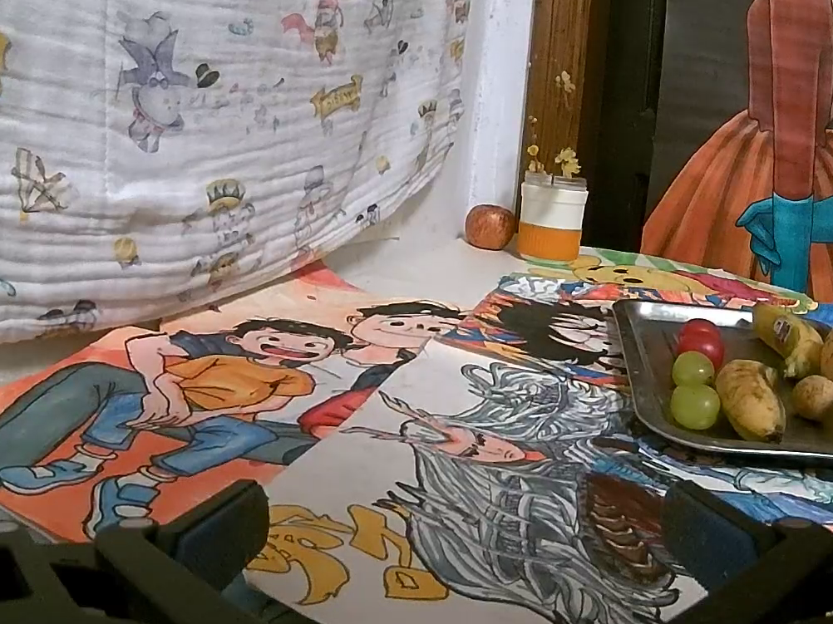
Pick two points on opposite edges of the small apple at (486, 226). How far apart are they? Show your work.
True span ≈ 6.7 cm
Edges: (464, 225), (516, 229)
Span in pixels = √((516 - 464)² + (229 - 225)²) = 52 px
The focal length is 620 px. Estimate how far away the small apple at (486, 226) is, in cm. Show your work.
Depth = focal length × true span / span in pixels = 620 × 6.7 / 52 = 79.9 cm
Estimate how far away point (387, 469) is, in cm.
22.9
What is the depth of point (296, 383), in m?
0.308
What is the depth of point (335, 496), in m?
0.201
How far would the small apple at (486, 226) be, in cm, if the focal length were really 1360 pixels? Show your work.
Depth = focal length × true span / span in pixels = 1360 × 6.7 / 52 = 175.2 cm
